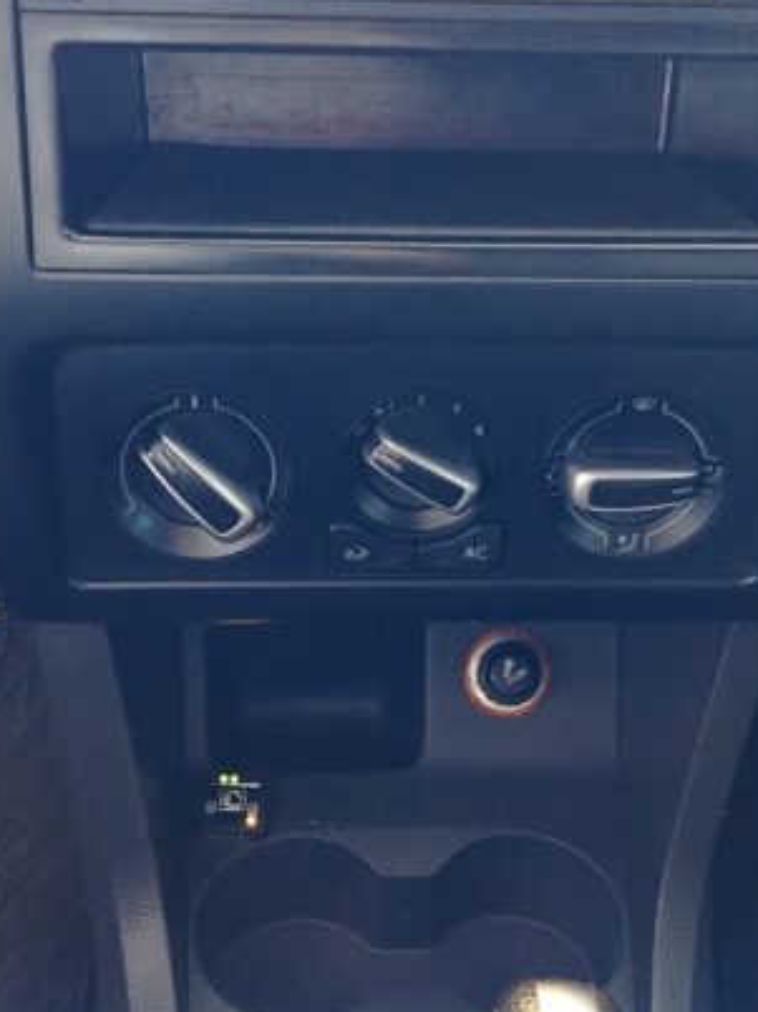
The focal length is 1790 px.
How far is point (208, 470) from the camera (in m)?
0.41
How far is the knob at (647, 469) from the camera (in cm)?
43.3
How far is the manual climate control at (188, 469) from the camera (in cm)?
42.6
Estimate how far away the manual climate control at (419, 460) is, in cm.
42.7
